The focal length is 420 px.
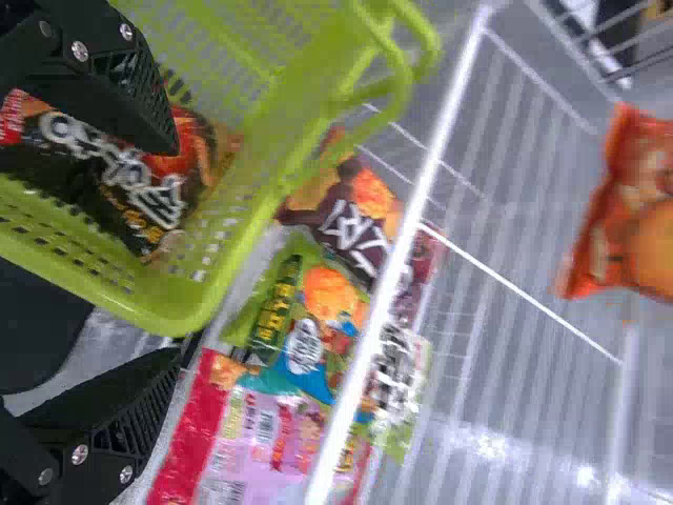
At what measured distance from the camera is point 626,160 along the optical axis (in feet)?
1.02

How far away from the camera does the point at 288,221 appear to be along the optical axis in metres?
0.44

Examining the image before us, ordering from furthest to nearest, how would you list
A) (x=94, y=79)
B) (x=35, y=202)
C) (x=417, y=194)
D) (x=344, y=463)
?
(x=344, y=463) > (x=35, y=202) > (x=417, y=194) > (x=94, y=79)

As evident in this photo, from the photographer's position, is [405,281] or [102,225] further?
[405,281]

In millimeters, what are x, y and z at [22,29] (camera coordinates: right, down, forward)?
(-72, -50, 93)

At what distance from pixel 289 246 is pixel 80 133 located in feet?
0.71

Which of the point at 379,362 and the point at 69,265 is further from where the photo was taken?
the point at 379,362

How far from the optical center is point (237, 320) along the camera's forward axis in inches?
16.01

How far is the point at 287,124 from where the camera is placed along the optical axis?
37.5cm

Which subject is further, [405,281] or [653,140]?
[405,281]

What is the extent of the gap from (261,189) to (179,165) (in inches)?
4.69

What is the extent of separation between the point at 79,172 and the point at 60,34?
302 mm

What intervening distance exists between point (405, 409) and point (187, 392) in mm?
222

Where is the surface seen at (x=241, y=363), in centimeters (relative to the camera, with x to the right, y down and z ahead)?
(-9.7, 11.1, 40.2)

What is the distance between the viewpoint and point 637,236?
0.28 meters

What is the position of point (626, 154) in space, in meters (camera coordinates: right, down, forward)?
(0.219, -0.074, 0.315)

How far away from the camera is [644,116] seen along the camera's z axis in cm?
32.1

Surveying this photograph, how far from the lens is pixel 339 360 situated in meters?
0.41

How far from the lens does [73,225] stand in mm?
356

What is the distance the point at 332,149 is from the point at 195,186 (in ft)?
0.61

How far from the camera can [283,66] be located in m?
0.48

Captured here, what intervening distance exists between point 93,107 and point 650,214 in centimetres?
33.0

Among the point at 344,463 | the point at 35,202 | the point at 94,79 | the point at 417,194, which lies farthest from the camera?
the point at 344,463
